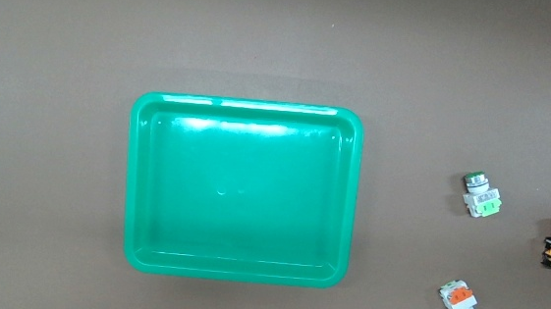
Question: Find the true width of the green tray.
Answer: 32.7 cm.

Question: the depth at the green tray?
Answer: 57.6 cm.

